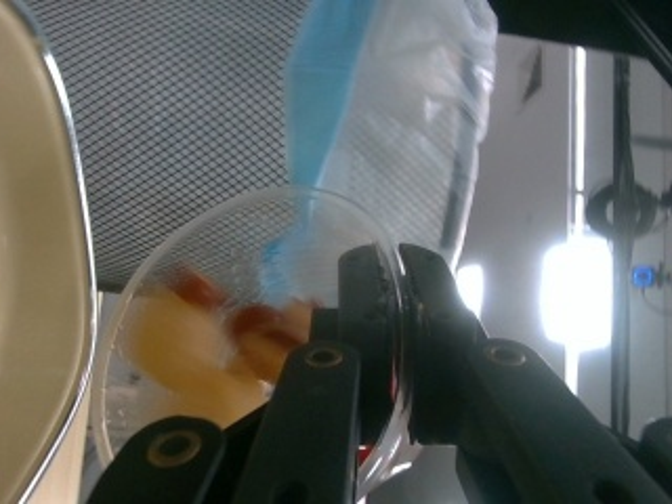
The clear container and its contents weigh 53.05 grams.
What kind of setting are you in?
You are indoors, in a room with bright lights overhead.

The spot at pixel column 112, row 59 or the spot at pixel column 517, row 223, farther from camera?
the spot at pixel column 517, row 223

Give me the range from the camera to the point at column 26, row 211. Answer in meters. No need to be exact.
0.15 metres

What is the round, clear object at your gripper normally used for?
Holding food or drink

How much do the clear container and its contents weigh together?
The clear container and its contents weigh 53.05 grams.

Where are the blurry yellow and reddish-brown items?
In the clear container

